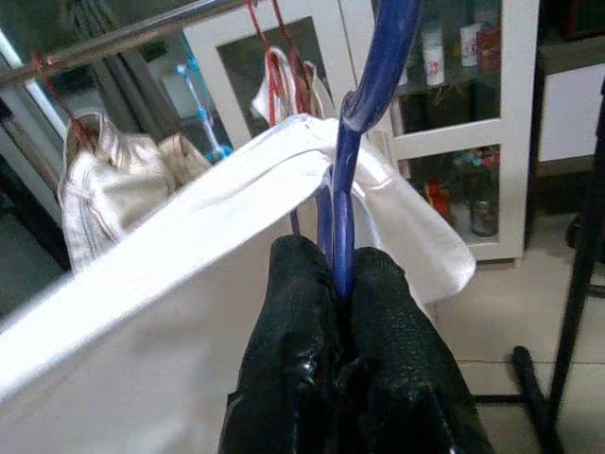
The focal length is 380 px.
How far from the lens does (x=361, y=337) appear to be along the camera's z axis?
0.065 metres

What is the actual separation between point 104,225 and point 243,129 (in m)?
0.639

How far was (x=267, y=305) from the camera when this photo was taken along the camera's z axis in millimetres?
70

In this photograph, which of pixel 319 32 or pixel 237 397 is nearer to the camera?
pixel 237 397

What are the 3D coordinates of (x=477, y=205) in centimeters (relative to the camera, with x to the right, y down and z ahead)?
(50.7, -4.4, 108.3)

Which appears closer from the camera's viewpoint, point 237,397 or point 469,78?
point 237,397

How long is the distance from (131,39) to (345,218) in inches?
16.70

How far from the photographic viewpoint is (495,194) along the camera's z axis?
1030 millimetres

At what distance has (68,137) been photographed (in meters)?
0.519

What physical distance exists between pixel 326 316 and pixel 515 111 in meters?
0.980

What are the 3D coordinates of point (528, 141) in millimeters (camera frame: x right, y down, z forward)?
(544, -189, 901)

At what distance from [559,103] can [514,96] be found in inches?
3.95

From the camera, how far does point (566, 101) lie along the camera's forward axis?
33.32 inches

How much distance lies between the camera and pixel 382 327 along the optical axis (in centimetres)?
6.4

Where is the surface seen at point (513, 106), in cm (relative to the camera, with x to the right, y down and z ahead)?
(48.8, -26.1, 86.5)

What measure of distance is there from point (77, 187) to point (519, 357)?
0.965 m

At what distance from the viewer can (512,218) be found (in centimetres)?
103.5

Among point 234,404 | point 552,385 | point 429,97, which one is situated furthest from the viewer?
point 429,97

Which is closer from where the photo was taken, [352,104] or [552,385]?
[352,104]

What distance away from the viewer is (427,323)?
6.7 centimetres

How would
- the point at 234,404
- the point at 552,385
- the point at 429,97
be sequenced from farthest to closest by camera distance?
the point at 429,97 > the point at 552,385 > the point at 234,404

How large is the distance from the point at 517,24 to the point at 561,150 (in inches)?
12.68

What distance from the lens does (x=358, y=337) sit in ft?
0.216
